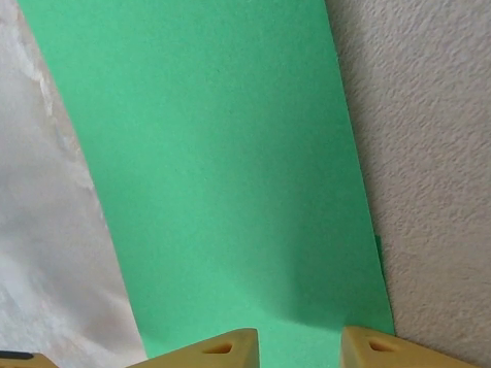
Q1. What advance is still needed to bring the fingertips level with the sheet seen at (x=211, y=139)? Roughly is fine.
A1. 2 centimeters

Q2. how far left right up down to get on the sheet seen at (x=211, y=139)
Roughly is fine.
A2. left 2 centimeters, then up 4 centimeters

